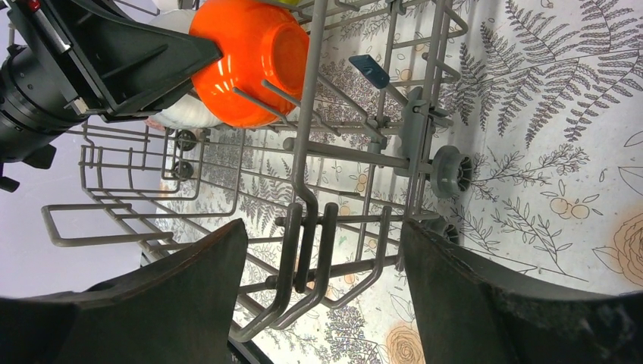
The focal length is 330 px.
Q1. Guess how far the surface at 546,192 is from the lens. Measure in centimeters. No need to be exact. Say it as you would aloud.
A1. Twenty centimetres

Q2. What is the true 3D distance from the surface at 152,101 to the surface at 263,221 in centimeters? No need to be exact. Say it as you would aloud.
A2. Twenty centimetres

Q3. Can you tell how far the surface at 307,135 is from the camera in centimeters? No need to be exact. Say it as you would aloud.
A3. Twelve centimetres

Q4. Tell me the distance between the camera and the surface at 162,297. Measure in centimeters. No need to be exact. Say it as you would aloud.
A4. Seven centimetres

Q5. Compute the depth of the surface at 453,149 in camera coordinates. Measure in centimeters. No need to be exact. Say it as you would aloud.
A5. Twenty-two centimetres

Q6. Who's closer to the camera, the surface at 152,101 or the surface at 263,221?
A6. The surface at 152,101

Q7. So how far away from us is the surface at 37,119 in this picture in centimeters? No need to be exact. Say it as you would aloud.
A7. Twenty-four centimetres

